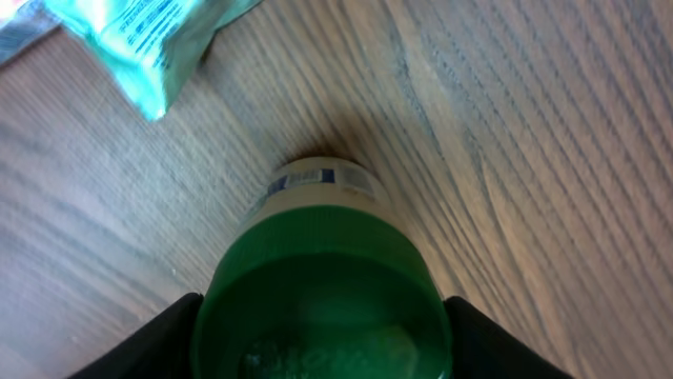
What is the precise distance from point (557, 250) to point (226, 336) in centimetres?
16.8

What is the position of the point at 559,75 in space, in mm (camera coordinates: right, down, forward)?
(94, -47, 140)

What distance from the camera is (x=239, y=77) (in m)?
0.14

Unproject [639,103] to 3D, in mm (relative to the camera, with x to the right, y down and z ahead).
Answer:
(130, -36, 144)

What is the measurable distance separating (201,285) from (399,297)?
0.458 feet

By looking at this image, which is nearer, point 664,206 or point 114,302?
point 664,206

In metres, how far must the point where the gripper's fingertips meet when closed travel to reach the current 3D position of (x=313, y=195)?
0.04

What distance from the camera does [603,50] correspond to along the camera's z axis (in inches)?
5.33

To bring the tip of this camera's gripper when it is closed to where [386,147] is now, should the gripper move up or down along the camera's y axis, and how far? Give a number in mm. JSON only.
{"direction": "up", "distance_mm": 53}

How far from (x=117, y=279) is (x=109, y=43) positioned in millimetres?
129

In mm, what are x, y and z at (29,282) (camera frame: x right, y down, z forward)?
(-165, 51, 184)

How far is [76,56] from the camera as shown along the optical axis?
0.455 ft

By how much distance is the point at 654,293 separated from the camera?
0.597ft

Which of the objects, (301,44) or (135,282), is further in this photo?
(135,282)

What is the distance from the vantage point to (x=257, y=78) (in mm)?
141

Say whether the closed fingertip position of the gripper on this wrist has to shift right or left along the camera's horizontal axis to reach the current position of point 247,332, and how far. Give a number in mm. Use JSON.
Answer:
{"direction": "left", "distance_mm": 19}

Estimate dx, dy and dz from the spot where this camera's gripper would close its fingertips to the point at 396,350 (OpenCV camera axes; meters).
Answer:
(0.015, 0.003, -0.016)

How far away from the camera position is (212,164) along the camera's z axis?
6.16 inches

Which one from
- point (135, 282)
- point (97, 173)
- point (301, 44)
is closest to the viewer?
point (301, 44)

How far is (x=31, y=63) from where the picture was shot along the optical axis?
5.52 inches

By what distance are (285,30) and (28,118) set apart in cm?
12.1

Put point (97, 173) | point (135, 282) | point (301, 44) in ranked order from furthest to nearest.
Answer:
point (135, 282), point (97, 173), point (301, 44)

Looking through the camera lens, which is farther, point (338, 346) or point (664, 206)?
point (664, 206)

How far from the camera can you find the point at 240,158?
0.509 ft

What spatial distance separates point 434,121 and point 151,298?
17.4 centimetres

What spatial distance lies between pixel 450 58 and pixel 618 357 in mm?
206

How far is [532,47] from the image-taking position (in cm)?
13.6
